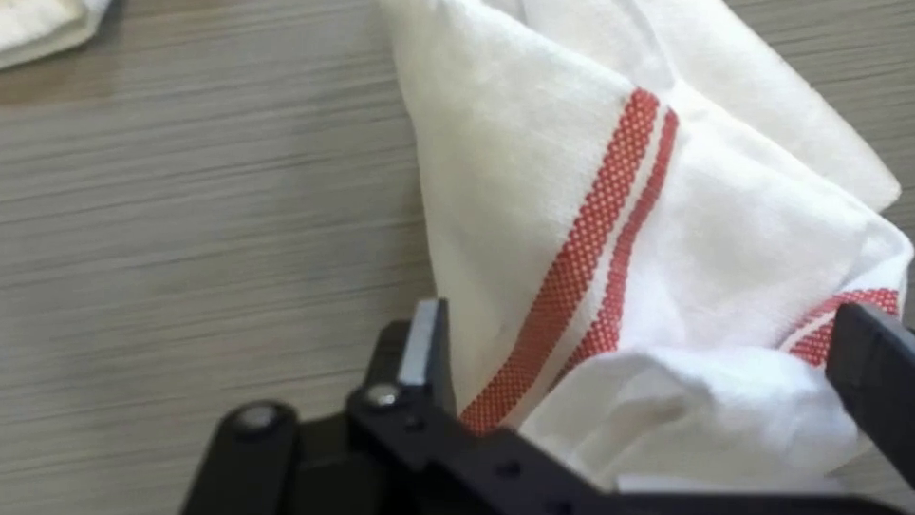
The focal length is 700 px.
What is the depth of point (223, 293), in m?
0.212
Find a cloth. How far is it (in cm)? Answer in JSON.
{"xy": [659, 193], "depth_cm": 16.2}
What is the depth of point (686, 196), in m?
0.165
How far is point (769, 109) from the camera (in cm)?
18.7
